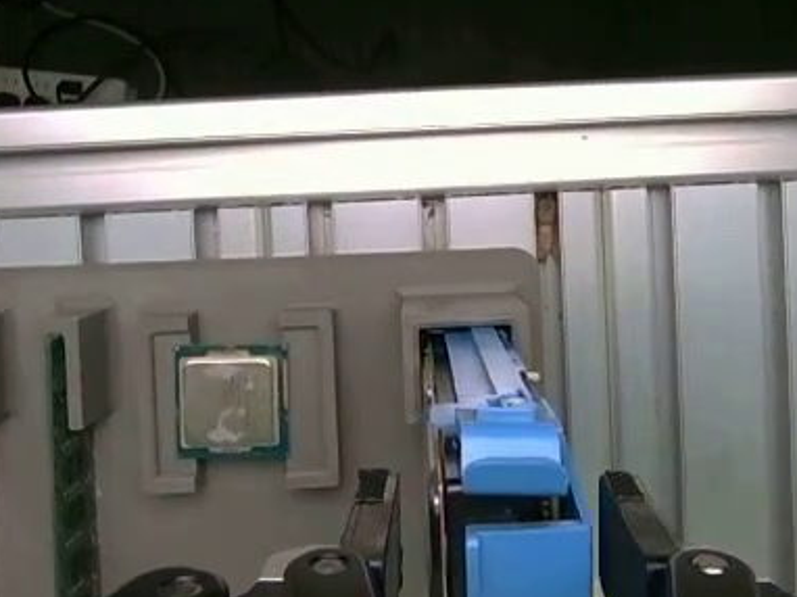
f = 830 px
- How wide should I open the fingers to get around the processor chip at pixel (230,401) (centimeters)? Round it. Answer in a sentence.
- Edge to edge, the processor chip at pixel (230,401) spans 4 centimeters.
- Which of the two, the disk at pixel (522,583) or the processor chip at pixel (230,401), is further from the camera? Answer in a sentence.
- As for the disk at pixel (522,583) and the processor chip at pixel (230,401), the farther away is the processor chip.
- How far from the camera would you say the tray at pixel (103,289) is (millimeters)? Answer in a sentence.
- From where the picture was taken, the tray at pixel (103,289) is about 279 millimeters away.
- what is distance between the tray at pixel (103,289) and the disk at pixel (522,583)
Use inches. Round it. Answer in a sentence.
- The 3D distance between the tray at pixel (103,289) and the disk at pixel (522,583) comes to 8 inches.
